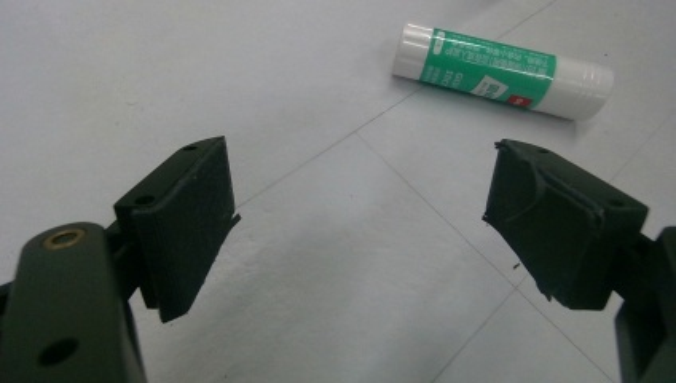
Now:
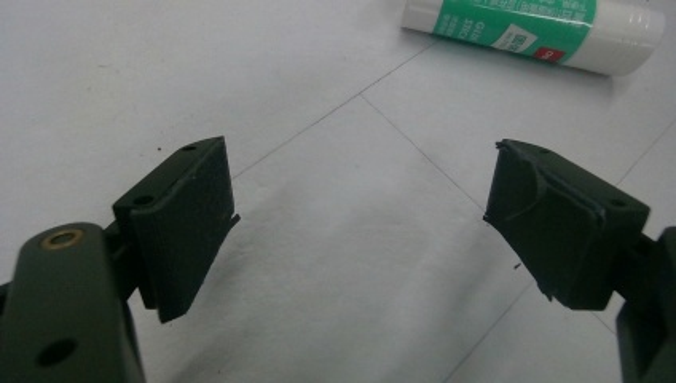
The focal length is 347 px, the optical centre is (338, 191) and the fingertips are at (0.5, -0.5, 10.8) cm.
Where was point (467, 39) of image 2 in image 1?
[449, 86]
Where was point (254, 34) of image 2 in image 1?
[262, 78]
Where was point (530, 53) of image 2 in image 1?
[503, 99]
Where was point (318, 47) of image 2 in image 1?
[318, 90]
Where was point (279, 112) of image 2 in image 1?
[283, 147]
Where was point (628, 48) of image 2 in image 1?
[585, 98]
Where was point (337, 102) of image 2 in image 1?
[334, 139]
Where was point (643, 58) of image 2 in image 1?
[599, 106]
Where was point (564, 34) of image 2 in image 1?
[530, 85]
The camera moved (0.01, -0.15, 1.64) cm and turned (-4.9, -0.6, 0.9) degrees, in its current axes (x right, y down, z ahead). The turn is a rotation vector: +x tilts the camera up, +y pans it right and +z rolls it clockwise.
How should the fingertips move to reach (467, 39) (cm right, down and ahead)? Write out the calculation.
Match in image 1: (449, 86)
Lens distortion: small, but the shift is too small to rely on once the turn is undone
Depth ≈ 14.6 cm
Right of the camera = (x - centre x) · depth / focal length = (467 - 338) · 14.6 / 347 = 5.4 cm
Down from the camera = (y - centre y) · depth / focal length = (39 - 191) · 14.6 / 347 = -6.4 cm
From the fingertips = (right, down, depth) - fingertips = (5.4, -6.4, 14.6) - (0.5, -0.5, 10.8) = (4.9, -5.9, 3.8) cm
Between the fingers? no
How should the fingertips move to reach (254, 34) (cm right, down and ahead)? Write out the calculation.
Match in image 1: (262, 78)
Lens distortion: small
With the camera's turn undone = (262, 78) rotated by (4.9, 0.6, -0.9) degrees = (261, 46)
Parallax in y = 46 - 34 = 12 px
Pixels from centre = 46 - 191 = -145 px
Depth = (focal length · move down - pixels from centre · move ahead) / parallax = (347 · (-0.15) - (-145) · 1.64) / 12 = (-52.05 - (-237.8)) / 12 = 185.75 / 12 = 15.5 cm
Right of the camera = (x - centre x) · depth / focal length = (254 - 338) · 15.5 / 347 = -3.8 cm
Down from the camera = (y - centre y) · depth / focal length = (34 - 191) · 15.5 / 347 = -7.0 cm
From the fingertips = (right, down, depth) - fingertips = (-3.8, -7.0, 15.5) - (0.5, -0.5, 10.8) = (-4.3, -6.5, 4.7) cm
Between the fingers? no
